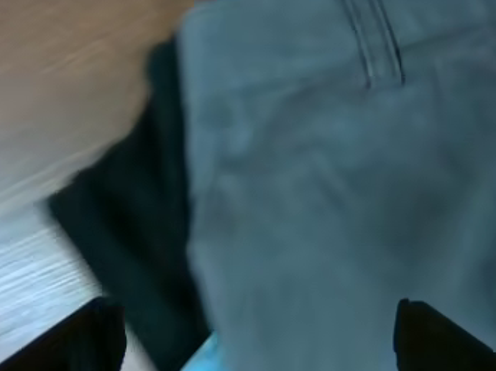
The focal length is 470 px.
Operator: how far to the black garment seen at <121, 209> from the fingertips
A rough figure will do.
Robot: 11 centimetres
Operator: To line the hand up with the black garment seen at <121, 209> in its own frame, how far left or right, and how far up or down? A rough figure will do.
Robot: left 6 centimetres, then down 3 centimetres
